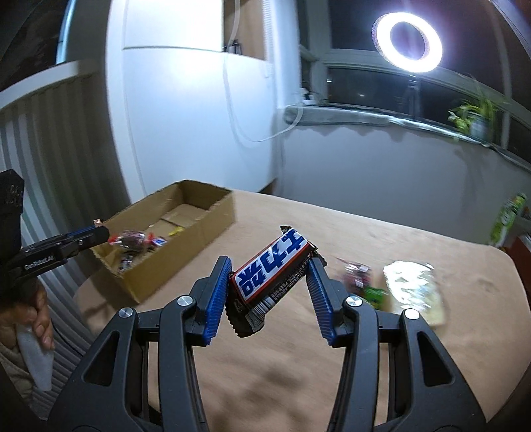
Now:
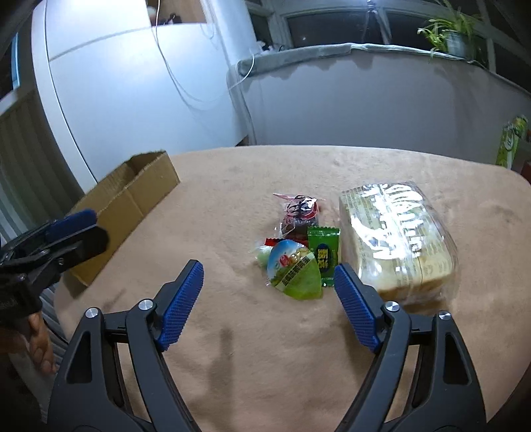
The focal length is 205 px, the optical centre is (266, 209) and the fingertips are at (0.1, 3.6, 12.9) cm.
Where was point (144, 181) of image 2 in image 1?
[213, 216]
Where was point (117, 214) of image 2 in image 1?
[184, 240]
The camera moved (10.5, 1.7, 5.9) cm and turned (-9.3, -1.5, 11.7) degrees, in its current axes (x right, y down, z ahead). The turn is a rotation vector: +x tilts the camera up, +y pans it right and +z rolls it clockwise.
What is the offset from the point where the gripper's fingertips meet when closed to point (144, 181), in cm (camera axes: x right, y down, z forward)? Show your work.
In image 1: (213, 216)
Lens distortion: too large to triangulate
Estimated depth ~ 27.2 cm
Right of the camera ~ -18.7 cm
Down from the camera ~ -4.3 cm
Offset = (right, down, depth) - fingertips = (-18.7, -4.3, 27.2) - (0.1, 3.6, 12.9) = (-18.8, -7.9, 14.3) cm
Is that point where the fingertips would close? no
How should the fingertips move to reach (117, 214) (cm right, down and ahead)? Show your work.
In image 1: (184, 240)
Lens distortion: too large to triangulate
Estimated depth ~ 23.5 cm
Right of the camera ~ -21.1 cm
Down from the camera ~ 0.7 cm
Offset = (right, down, depth) - fingertips = (-21.1, 0.7, 23.5) - (0.1, 3.6, 12.9) = (-21.2, -2.9, 10.6) cm
Is that point where the fingertips would close? no
